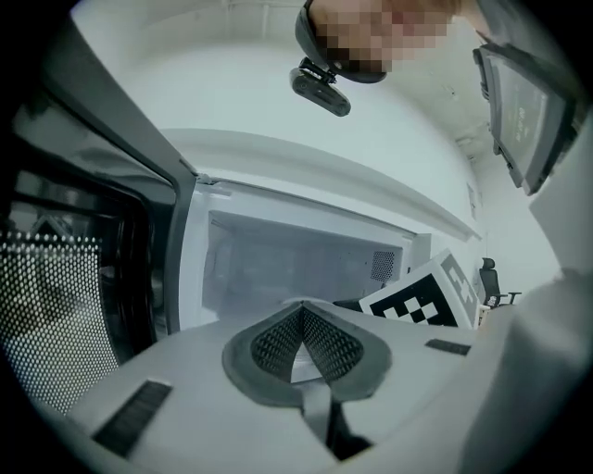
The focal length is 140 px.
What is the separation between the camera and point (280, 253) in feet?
1.28

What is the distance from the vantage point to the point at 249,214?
5.00 inches

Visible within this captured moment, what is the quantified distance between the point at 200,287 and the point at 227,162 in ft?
2.63

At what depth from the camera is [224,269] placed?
1.047ft

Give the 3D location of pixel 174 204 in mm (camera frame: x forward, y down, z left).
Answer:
(73, -21, 81)

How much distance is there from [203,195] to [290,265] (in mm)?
320

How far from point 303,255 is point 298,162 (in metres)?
0.62

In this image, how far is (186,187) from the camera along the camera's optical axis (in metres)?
0.08

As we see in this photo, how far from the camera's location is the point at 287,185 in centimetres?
75.8

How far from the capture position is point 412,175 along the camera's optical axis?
2.641 ft

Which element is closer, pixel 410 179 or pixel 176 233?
pixel 176 233

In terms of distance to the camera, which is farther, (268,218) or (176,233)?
(268,218)

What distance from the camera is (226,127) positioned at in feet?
1.81

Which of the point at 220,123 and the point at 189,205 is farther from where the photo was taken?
the point at 220,123

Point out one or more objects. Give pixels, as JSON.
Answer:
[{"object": "white wall", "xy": [508, 222]}, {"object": "black office chair", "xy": [489, 278]}]

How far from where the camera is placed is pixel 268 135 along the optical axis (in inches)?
23.47

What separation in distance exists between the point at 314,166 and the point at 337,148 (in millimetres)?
175

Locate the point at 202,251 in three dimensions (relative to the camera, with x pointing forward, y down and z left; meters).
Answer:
(0.115, 0.014, 0.089)
